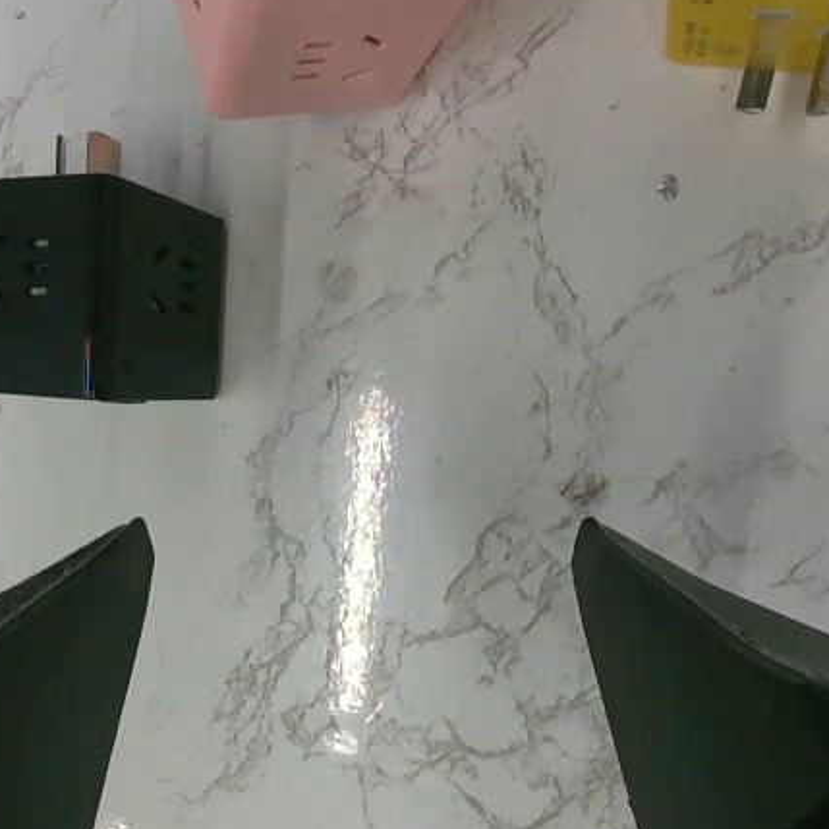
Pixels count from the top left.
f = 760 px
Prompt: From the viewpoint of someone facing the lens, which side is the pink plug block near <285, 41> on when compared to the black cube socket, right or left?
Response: left

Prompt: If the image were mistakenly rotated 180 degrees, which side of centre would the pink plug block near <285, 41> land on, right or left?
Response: right

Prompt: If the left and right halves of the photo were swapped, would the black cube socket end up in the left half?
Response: no

